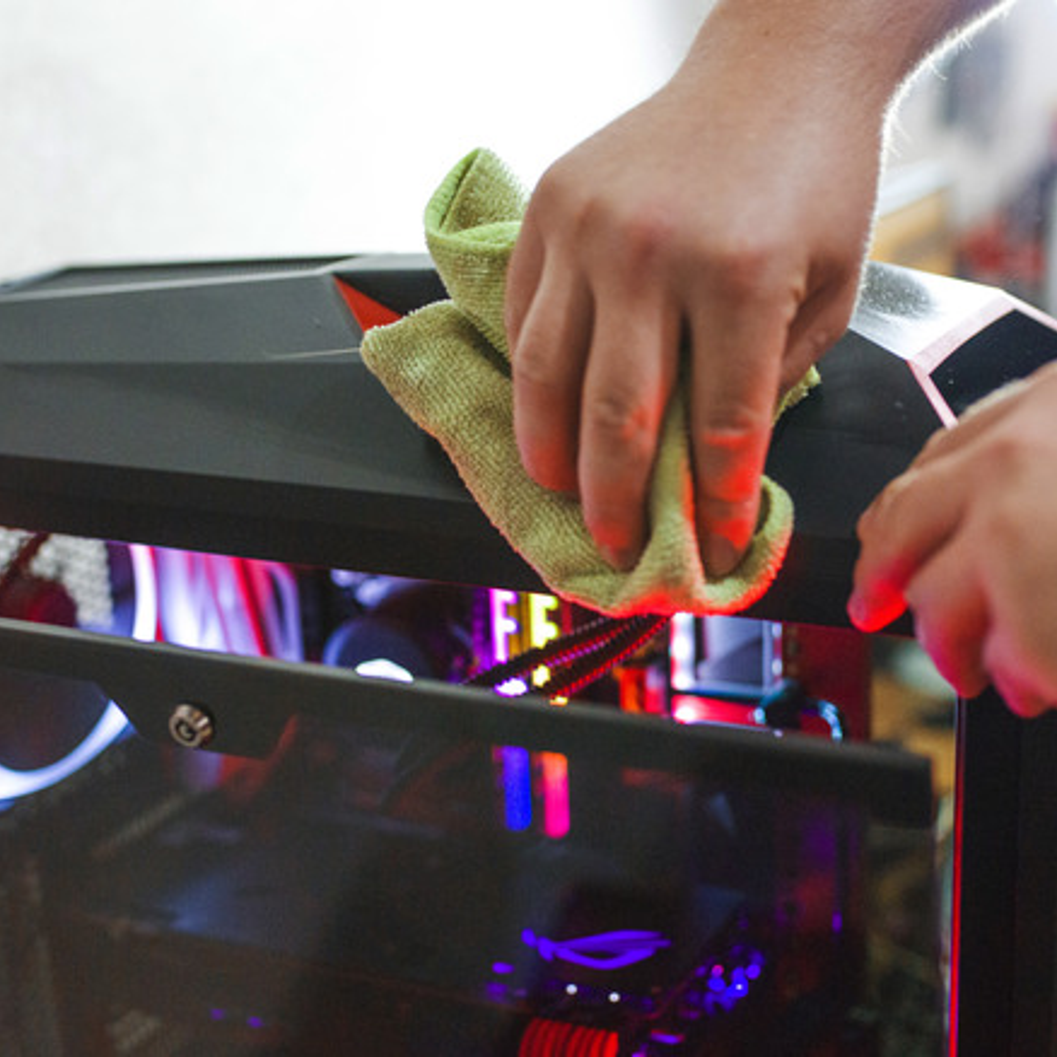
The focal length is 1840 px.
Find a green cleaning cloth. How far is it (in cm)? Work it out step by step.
Location: (488, 450)
Endpoints: (430, 203), (696, 609)
Apparent size = √((696 − 430)² + (609 − 203)²) = 485 px
Actual size ≈ 18.1 cm
Distance from the camera = focal length × actual size / apparent size = 1840 × 18.1 / 485 = 68.7 cm
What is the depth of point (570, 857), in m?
0.601
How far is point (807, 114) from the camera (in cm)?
63.2
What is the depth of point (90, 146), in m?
1.251
